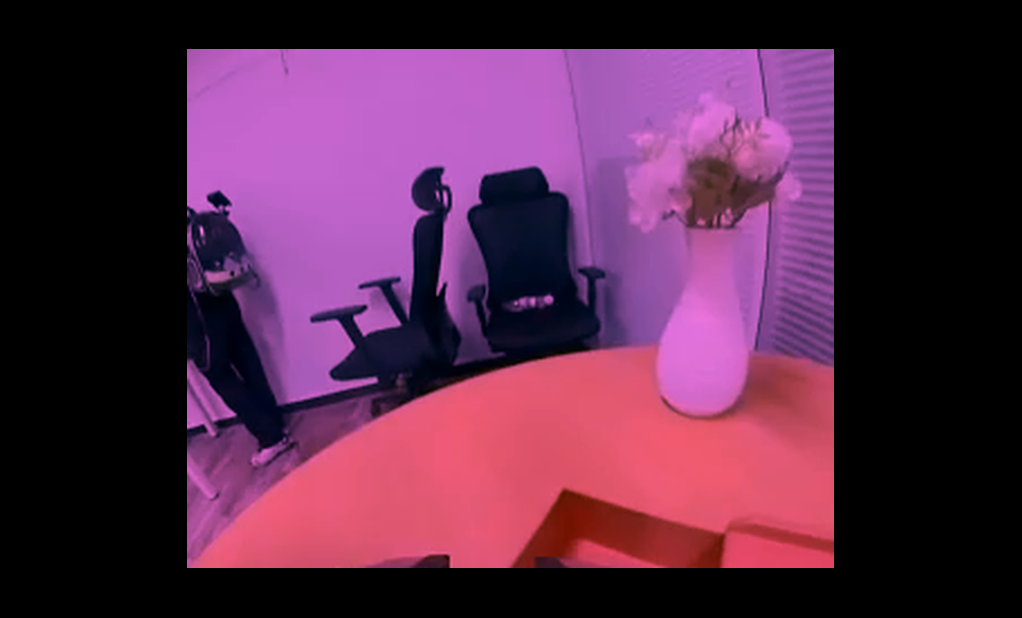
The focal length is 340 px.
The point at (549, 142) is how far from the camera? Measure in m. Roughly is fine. 1.8 m
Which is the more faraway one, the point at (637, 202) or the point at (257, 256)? The point at (257, 256)
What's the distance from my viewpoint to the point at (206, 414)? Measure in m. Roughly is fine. 1.9 m
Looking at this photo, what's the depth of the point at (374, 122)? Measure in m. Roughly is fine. 1.7 m
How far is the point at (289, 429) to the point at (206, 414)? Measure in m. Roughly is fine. 0.8 m
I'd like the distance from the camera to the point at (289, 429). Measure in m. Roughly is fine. 1.8 m
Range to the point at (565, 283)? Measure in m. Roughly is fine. 1.9 m
